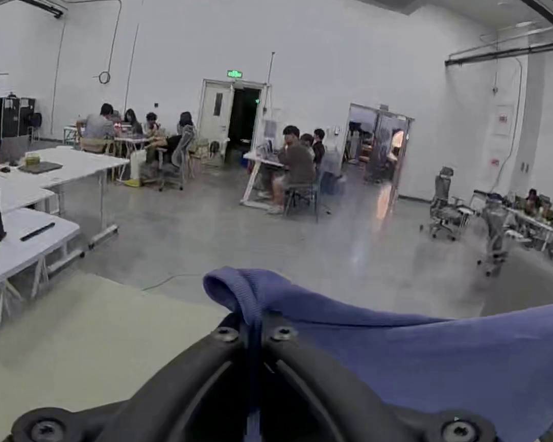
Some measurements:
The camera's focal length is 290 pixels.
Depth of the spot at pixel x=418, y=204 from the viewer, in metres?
The depth is 6.93 metres.
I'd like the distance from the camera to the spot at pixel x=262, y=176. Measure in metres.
Depth: 4.40 metres.
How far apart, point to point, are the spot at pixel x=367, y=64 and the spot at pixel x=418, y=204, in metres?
About 3.68 metres.
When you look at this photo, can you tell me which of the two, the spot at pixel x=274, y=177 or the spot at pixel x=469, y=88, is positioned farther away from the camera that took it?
the spot at pixel x=469, y=88
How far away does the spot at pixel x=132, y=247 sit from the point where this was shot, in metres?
It's roughly 2.45 metres from the lens.
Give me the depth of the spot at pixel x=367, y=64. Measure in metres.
The camera is 6.00 metres from the spot at pixel x=367, y=64.
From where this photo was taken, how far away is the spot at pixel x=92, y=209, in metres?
Its depth is about 2.99 metres.
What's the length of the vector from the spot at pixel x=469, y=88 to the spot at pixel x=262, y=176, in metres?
My estimate is 6.31 metres.
